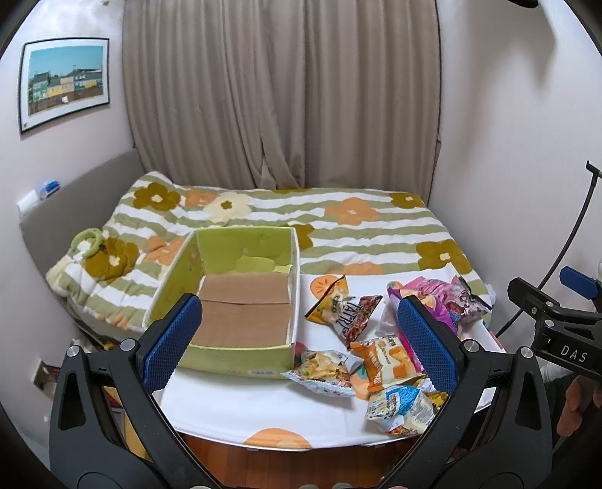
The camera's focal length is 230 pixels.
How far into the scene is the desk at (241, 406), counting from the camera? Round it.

~30 centimetres

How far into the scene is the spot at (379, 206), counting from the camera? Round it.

~129 centimetres

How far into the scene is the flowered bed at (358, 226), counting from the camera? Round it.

~115 centimetres

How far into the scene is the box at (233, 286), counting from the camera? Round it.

~54 centimetres

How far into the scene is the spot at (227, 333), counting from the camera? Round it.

~42 centimetres

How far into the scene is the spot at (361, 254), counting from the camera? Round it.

~96 centimetres

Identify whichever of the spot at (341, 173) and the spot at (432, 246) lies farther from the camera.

the spot at (341, 173)

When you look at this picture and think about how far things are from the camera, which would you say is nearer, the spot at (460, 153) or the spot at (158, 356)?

the spot at (158, 356)

